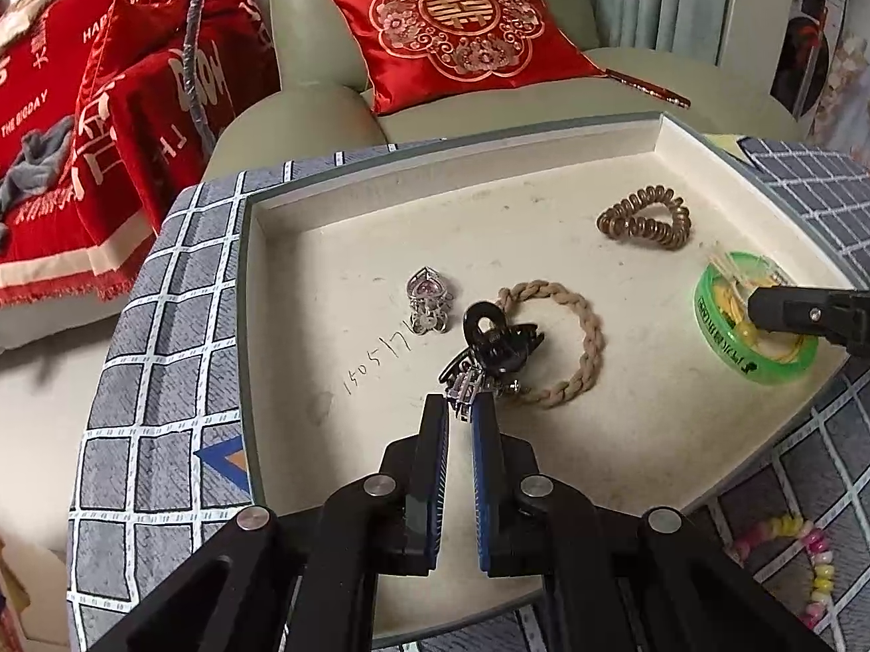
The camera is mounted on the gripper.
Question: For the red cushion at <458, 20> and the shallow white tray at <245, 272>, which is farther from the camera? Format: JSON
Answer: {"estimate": "red cushion"}

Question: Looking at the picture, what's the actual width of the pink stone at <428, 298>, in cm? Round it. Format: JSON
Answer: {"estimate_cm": 2}

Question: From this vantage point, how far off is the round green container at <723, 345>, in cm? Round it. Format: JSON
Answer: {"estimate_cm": 16}

